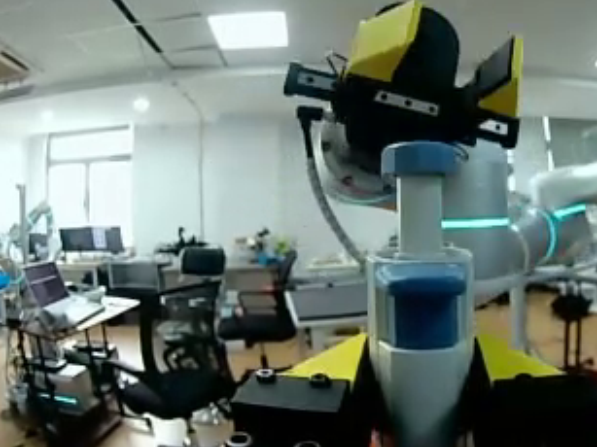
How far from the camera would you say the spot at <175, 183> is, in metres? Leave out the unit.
5.312
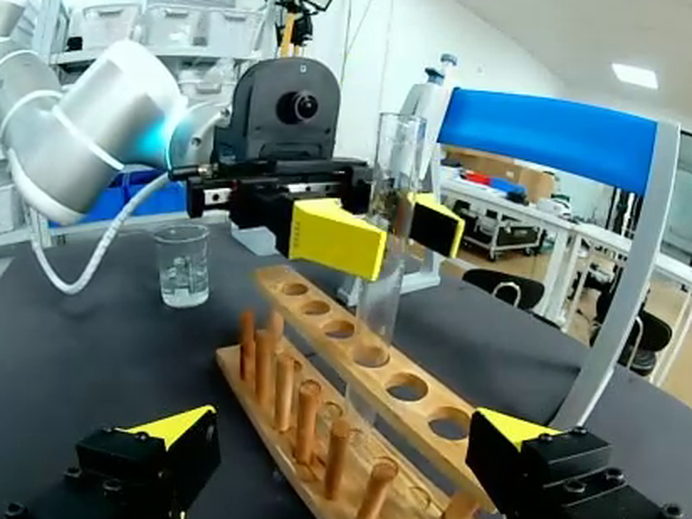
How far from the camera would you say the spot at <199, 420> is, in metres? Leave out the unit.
0.089
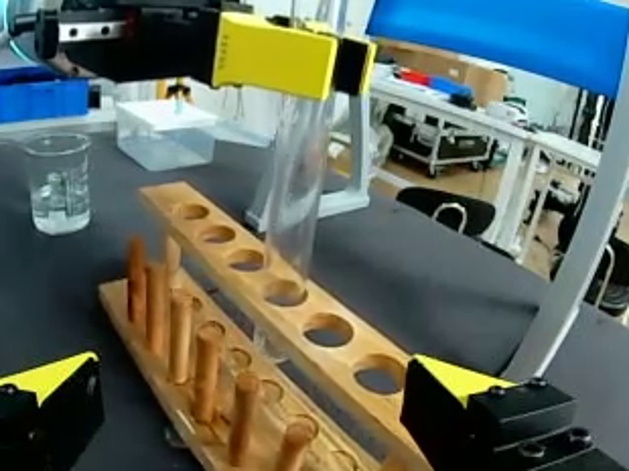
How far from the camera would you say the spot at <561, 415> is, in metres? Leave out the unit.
0.077
